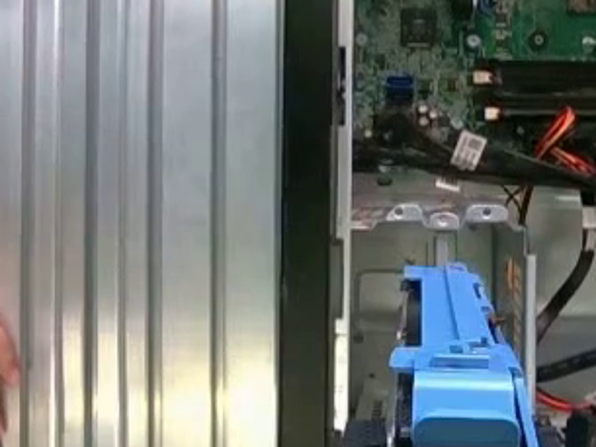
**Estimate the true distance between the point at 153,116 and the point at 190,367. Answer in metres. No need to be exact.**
0.16 m or so.

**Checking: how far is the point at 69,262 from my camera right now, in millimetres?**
About 505 mm from the camera.

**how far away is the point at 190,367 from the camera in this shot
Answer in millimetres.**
Its depth is about 499 mm.

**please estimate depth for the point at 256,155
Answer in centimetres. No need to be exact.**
48 cm.

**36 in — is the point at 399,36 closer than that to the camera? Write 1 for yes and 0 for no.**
1

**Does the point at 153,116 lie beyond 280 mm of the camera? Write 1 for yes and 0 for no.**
1

